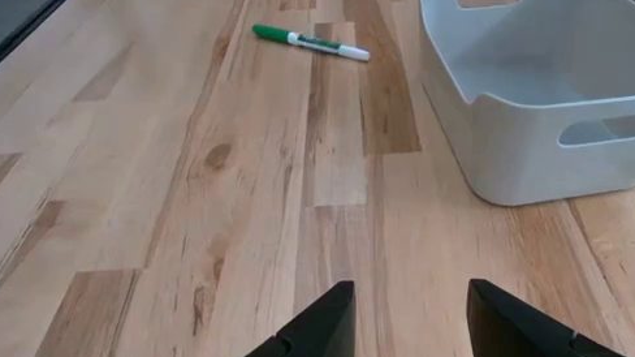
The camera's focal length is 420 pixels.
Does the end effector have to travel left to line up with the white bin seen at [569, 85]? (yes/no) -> No
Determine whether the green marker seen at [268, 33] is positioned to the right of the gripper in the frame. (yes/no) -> No
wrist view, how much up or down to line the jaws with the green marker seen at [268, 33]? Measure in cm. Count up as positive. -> 9.0
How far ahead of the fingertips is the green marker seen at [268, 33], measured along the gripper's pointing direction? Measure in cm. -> 38.3
